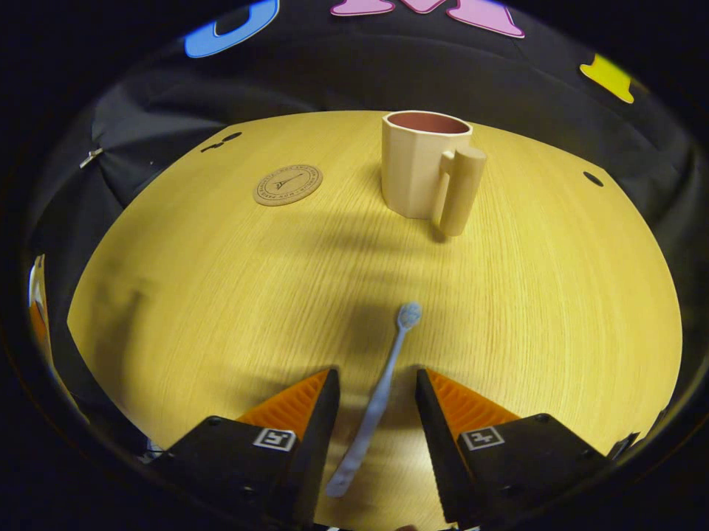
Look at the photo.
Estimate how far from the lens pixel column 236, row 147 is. 41.4 centimetres, roughly.
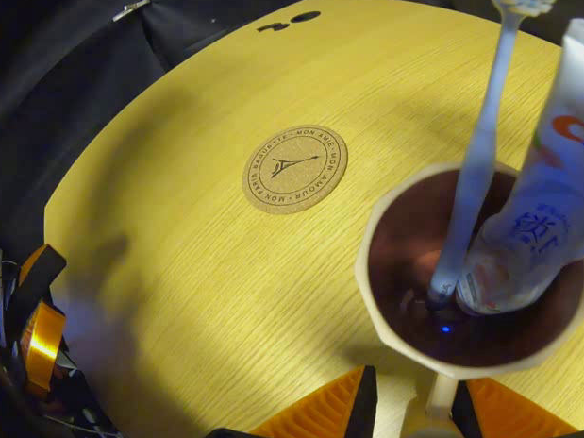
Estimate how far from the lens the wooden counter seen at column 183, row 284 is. 24.0 centimetres, roughly.
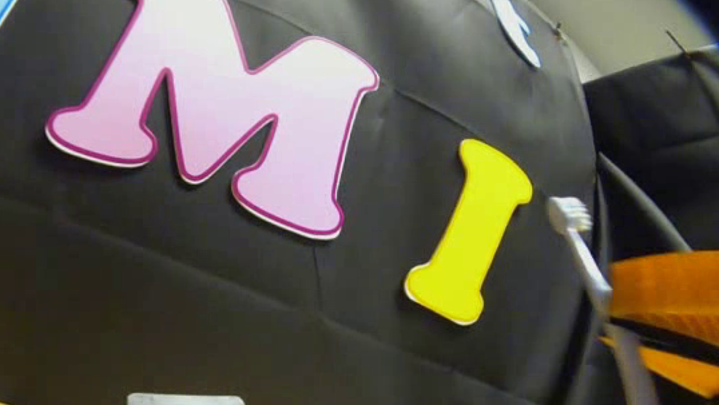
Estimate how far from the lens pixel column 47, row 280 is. 34.7 centimetres, roughly.
